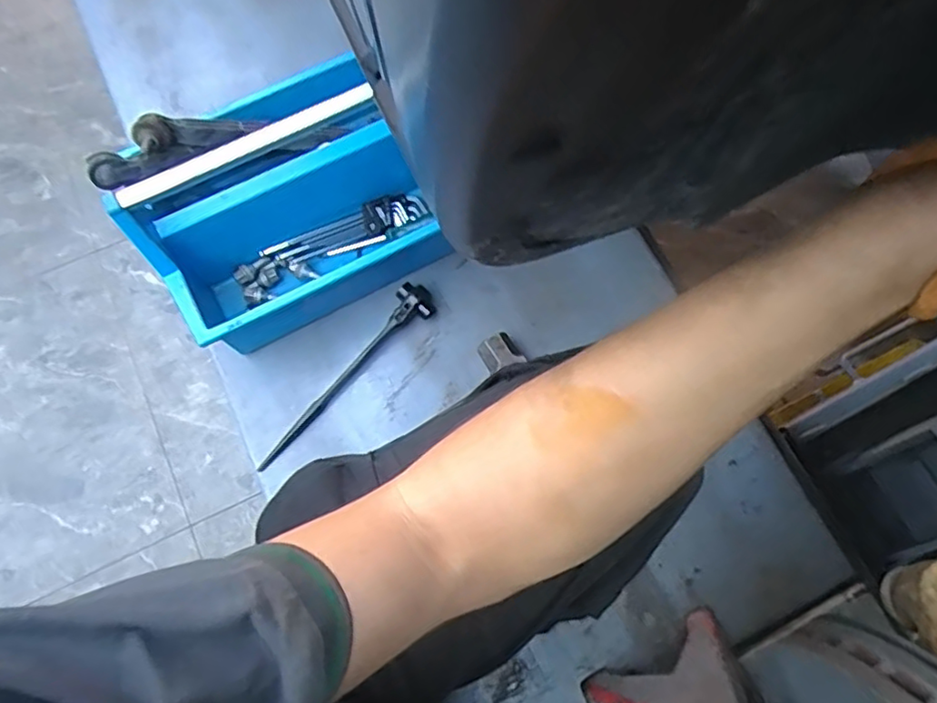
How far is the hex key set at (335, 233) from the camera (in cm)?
84.2
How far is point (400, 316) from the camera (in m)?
0.753
